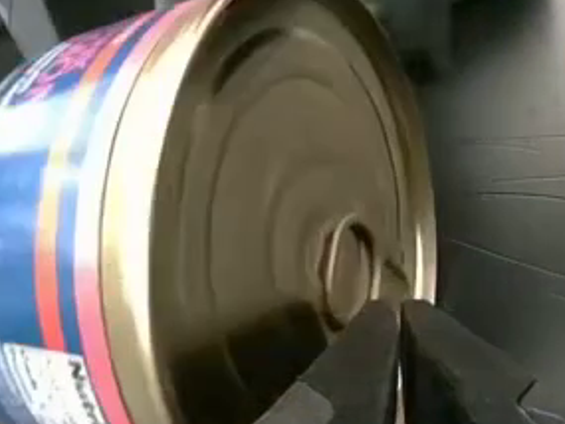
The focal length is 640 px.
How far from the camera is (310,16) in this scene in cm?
10.4

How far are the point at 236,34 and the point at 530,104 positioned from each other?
102mm

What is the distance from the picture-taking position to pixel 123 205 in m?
0.07

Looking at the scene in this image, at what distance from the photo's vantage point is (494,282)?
13.5 centimetres

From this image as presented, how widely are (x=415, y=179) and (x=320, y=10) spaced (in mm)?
39

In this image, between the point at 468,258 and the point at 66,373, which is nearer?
the point at 66,373

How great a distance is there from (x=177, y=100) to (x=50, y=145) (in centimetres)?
1.9

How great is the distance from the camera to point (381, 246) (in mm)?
116

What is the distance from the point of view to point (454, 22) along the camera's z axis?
19.3 cm

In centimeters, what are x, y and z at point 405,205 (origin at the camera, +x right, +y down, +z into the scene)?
(2.4, -0.1, 12.4)

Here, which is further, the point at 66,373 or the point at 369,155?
the point at 369,155

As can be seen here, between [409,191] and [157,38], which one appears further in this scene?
[409,191]

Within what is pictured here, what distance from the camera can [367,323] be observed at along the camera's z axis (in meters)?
0.09

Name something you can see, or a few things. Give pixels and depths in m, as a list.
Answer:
- gold lid [292, 228]: 0.097 m

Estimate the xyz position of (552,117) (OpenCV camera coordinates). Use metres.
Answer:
(0.068, -0.024, 0.156)

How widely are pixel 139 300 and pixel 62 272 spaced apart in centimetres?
1.1

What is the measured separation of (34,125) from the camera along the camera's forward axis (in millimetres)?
88

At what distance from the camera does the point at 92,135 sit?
0.08 m
